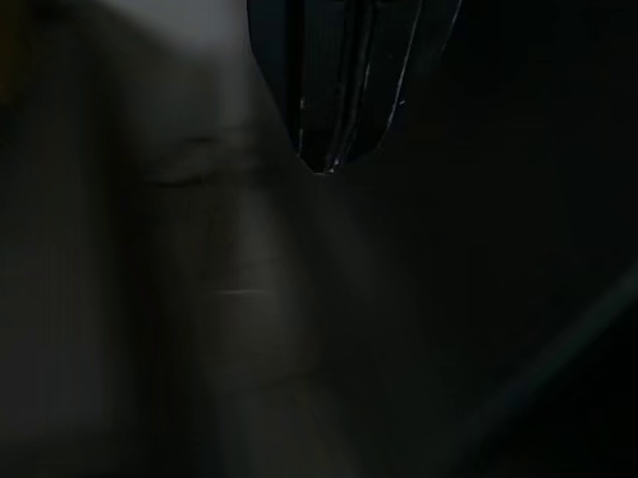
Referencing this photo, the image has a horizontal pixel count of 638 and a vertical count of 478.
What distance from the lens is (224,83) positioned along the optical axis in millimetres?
836

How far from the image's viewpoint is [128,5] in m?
0.771

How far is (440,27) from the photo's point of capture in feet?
0.250

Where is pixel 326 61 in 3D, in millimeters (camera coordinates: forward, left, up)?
(78, -1, 27)

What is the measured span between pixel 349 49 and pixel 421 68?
1.2cm

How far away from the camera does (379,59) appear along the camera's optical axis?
0.079 meters

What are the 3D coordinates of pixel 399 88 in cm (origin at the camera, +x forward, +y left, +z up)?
(8.4, -1.3, 2.5)

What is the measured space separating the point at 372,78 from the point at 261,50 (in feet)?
0.060

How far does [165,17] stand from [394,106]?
2.656ft

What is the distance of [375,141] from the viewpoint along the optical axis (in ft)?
0.308

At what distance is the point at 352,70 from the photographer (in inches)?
3.16

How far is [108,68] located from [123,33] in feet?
0.196

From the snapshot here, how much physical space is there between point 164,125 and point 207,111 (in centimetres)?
7.7

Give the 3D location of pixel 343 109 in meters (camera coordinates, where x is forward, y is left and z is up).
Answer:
(0.087, -0.004, 0.022)

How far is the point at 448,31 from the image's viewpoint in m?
0.077

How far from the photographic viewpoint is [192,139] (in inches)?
33.24

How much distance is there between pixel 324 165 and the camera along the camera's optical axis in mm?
99
